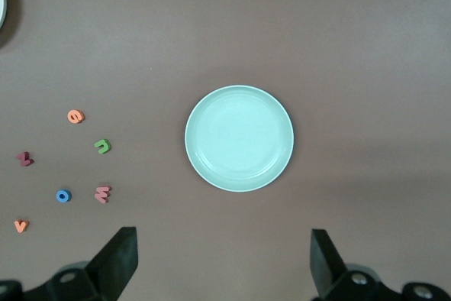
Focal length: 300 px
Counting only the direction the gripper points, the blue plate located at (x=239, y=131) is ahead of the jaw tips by 0.397 m.
